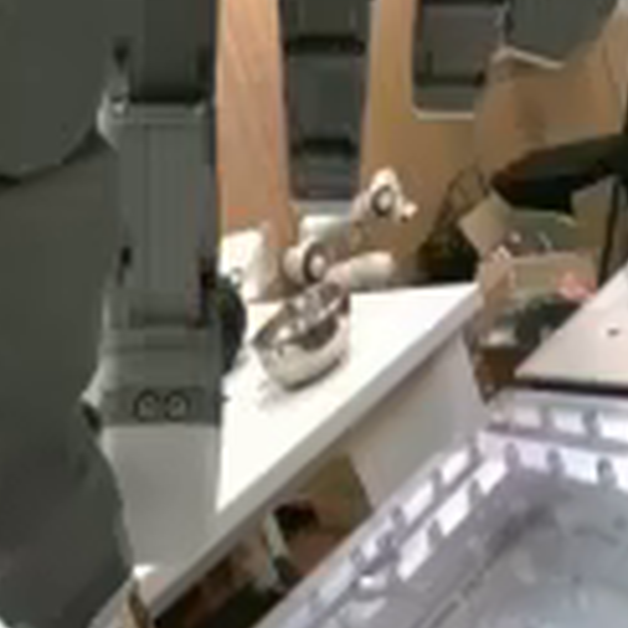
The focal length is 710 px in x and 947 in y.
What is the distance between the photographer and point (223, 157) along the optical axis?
271.3 cm

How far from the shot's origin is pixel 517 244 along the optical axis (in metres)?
2.659

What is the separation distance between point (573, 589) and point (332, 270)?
8.359 feet

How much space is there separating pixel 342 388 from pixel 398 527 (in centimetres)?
37.8

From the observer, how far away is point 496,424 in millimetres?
346

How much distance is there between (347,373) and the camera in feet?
2.341

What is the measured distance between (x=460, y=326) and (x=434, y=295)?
57 millimetres

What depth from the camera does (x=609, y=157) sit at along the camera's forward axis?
7.505 feet

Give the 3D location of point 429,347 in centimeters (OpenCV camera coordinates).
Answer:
(11.4, 2.5, 70.7)

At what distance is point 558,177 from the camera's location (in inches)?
94.32

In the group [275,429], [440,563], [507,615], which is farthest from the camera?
[275,429]

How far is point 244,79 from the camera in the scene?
2.790 m

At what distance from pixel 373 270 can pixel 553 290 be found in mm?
756

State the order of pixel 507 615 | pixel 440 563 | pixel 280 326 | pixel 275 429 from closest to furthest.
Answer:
pixel 507 615 < pixel 440 563 < pixel 275 429 < pixel 280 326

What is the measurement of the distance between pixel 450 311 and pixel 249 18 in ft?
7.584

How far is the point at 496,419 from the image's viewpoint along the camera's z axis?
0.350 metres

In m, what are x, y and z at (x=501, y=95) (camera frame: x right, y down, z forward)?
(0.881, -0.777, 3.381)

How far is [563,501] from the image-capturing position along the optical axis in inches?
10.86

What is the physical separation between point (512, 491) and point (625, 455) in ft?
0.147

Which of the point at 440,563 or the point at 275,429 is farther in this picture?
the point at 275,429

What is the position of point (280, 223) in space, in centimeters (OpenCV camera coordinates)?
(-13.7, -27.2, 283.4)

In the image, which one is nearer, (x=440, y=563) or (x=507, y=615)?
(x=507, y=615)
